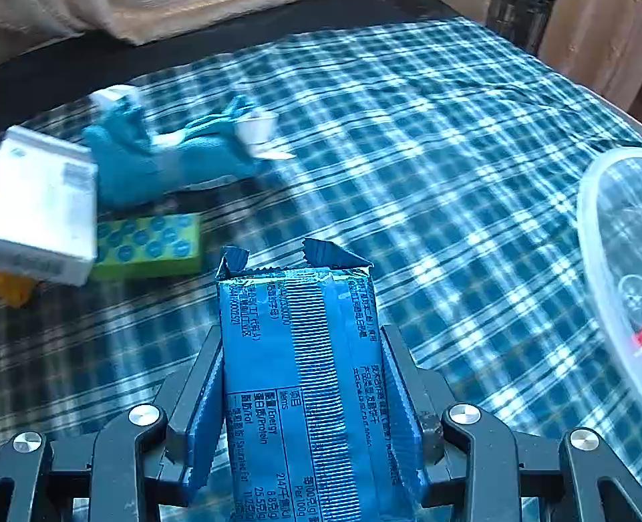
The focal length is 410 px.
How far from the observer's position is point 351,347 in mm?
108

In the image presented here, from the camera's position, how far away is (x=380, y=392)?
104 millimetres

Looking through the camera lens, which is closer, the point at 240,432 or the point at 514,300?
the point at 240,432

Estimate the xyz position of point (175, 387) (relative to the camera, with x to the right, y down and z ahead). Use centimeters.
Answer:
(-3.4, 3.0, 9.0)

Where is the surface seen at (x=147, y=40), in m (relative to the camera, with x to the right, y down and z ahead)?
(-0.165, -0.207, 0.325)

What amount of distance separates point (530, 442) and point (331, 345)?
0.184 feet

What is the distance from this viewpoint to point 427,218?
22.5cm

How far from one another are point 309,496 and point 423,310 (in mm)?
121

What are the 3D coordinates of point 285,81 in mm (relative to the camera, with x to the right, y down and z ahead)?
(-27, -137, 294)

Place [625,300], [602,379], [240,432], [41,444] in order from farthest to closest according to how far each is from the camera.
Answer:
[625,300]
[602,379]
[240,432]
[41,444]

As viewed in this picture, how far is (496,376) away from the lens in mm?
175

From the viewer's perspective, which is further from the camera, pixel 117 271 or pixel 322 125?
pixel 322 125

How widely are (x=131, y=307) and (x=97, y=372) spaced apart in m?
0.038

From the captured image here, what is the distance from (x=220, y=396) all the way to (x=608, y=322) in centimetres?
16.9

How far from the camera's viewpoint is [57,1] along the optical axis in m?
0.248

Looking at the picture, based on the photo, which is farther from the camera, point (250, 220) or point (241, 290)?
point (250, 220)

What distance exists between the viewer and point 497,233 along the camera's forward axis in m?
0.219

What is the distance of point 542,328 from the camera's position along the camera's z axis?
18.8 cm

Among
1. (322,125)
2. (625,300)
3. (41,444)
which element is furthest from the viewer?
(322,125)

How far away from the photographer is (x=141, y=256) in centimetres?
18.8

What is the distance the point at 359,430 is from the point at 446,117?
9.60 inches

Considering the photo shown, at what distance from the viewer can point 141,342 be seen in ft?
0.588

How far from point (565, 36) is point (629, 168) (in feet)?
2.229
